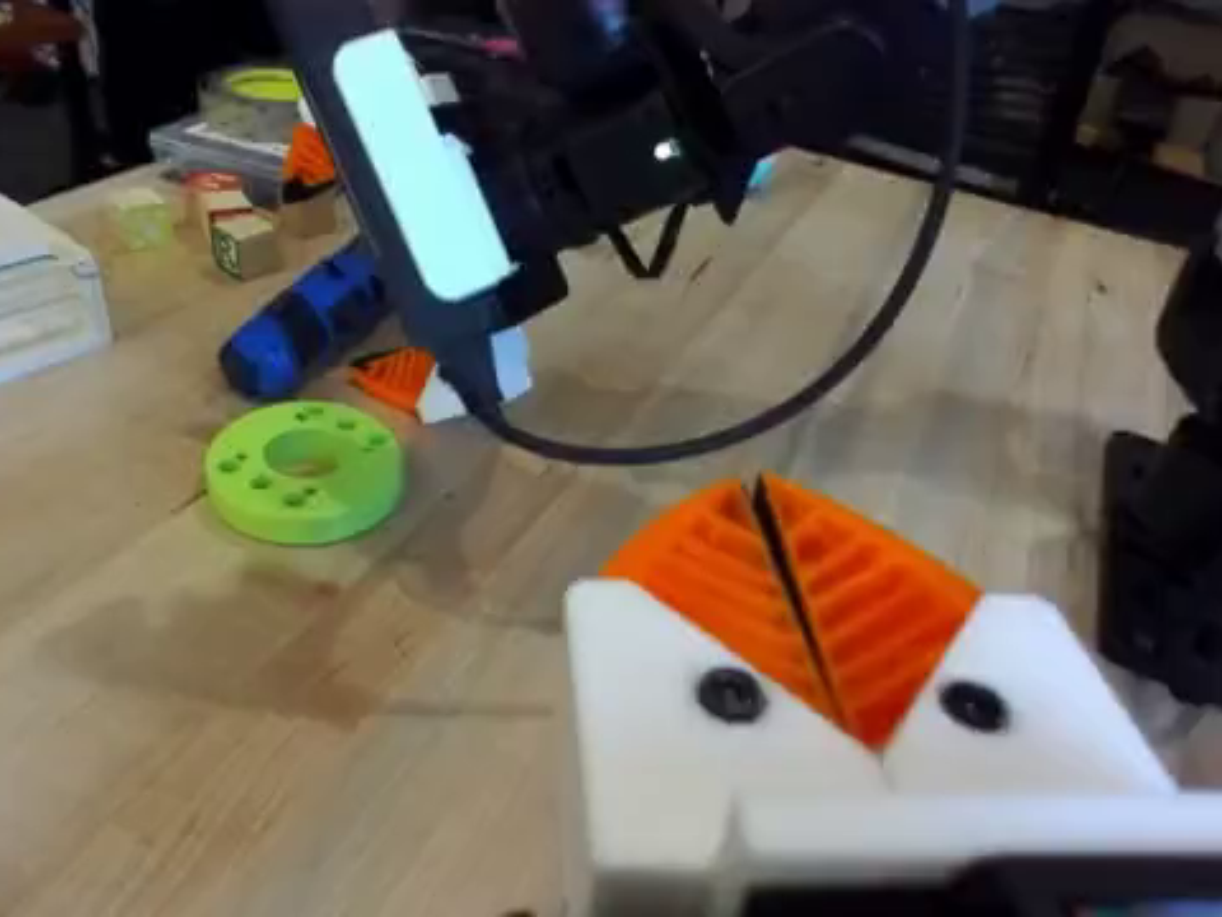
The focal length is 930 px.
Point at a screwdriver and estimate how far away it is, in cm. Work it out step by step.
Location: (311, 314)
Opposite edges: (282, 294), (333, 360)
Apparent size = √((333 - 282)² + (360 - 294)²) = 83 px
Real size ≈ 4.4 cm
Distance from the camera = focal length × real size / apparent size = 930 × 4.4 / 83 = 49.3 cm
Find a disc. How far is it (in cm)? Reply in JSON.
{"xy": [304, 472], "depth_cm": 43.5}
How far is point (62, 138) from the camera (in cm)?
291.7
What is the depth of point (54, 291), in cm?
49.2
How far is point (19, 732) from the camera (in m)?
0.318
